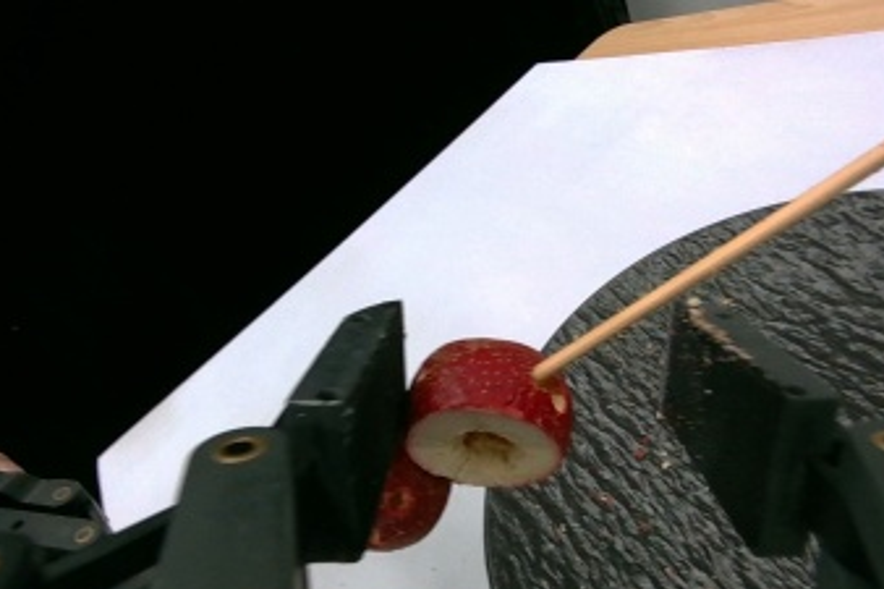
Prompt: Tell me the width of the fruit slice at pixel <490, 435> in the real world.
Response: Approx. 1.0 in

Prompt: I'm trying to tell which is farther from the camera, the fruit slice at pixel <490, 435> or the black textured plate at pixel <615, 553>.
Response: The black textured plate

